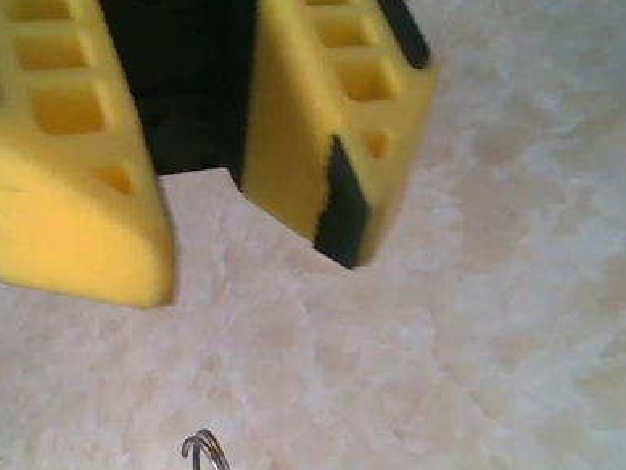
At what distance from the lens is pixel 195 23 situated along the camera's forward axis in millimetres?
152

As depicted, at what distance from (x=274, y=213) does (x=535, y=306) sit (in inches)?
9.92

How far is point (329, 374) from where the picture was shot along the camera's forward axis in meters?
0.384

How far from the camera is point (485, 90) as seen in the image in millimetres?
472

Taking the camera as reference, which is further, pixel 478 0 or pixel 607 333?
pixel 478 0

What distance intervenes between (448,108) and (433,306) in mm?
165

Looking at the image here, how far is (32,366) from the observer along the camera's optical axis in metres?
0.513

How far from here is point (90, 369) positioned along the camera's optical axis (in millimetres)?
478

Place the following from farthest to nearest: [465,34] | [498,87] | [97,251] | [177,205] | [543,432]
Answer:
[177,205] > [465,34] > [498,87] > [543,432] > [97,251]

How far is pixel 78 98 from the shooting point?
3.86 inches

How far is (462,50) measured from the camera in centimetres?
50.8

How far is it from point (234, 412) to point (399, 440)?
11.2 cm

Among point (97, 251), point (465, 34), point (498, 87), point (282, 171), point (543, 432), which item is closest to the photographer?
point (97, 251)

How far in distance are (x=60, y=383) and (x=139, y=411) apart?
3.80 inches

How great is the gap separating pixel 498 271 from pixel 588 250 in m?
0.047

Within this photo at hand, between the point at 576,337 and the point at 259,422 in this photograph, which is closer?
the point at 576,337

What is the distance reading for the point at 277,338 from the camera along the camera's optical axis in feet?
1.371

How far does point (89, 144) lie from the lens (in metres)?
0.092

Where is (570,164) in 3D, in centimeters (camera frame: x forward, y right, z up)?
(40.2, 15.2, 4.1)

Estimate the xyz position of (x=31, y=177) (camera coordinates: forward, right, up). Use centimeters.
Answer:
(8.8, -4.1, 0.8)

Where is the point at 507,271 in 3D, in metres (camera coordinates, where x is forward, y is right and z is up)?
(0.375, 0.110, -0.021)

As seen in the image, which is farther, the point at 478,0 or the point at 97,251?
the point at 478,0

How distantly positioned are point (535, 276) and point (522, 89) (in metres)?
0.153
